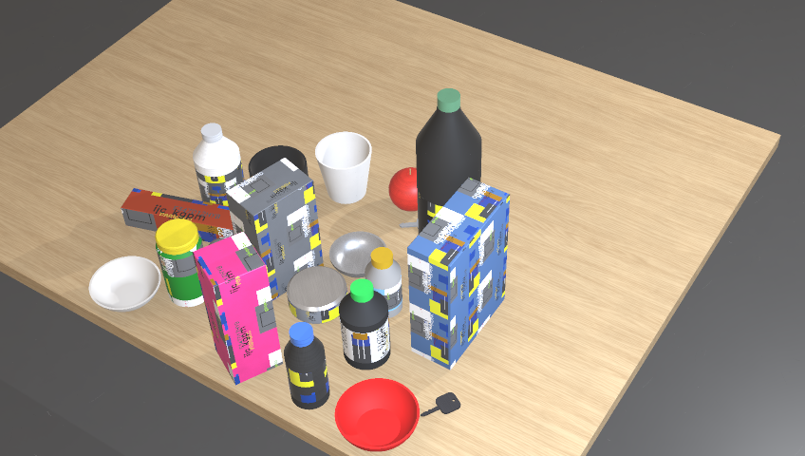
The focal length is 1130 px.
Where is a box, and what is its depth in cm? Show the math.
Pixel: (458, 272)
Endpoints: (451, 368), (460, 186)
Size in pixels = √((460 − 451)² + (368 − 186)²) = 182 px
Actual size ≈ 24.7 cm
Depth = focal length × actual size ÷ size in pixels = 1130 × 24.7 ÷ 182 = 153.4 cm
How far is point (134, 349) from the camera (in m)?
2.512
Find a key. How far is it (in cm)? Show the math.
Pixel: (444, 404)
Endpoints: (420, 415), (457, 399)
Size in pixels = √((457 − 420)² + (415 − 399)²) = 40 px
Actual size ≈ 5.3 cm
Depth = focal length × actual size ÷ size in pixels = 1130 × 5.3 ÷ 40 = 149.7 cm
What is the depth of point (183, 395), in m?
2.419
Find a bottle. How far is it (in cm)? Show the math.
Pixel: (216, 164)
Endpoints: (196, 169), (240, 160)
Size in pixels = √((240 − 196)² + (169 − 160)²) = 45 px
Actual size ≈ 6.7 cm
Depth = focal length × actual size ÷ size in pixels = 1130 × 6.7 ÷ 45 = 168.2 cm
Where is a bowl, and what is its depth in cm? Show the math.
Pixel: (125, 283)
Endpoints: (89, 284), (159, 284)
Size in pixels = 159 − 89 = 70 px
Actual size ≈ 9.9 cm
Depth = focal length × actual size ÷ size in pixels = 1130 × 9.9 ÷ 70 = 159.8 cm
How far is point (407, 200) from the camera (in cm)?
169.4
